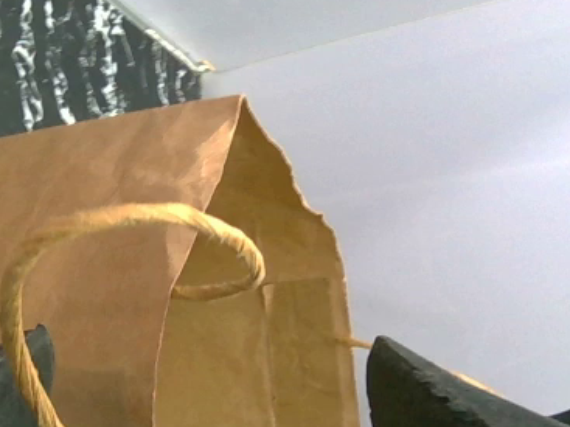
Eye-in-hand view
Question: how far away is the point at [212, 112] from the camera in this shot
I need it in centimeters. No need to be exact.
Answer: 23 centimeters

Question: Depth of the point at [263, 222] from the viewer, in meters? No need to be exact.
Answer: 0.34 meters

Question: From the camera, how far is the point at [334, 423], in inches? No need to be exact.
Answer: 14 inches

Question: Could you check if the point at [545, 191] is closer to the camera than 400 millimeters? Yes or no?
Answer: no

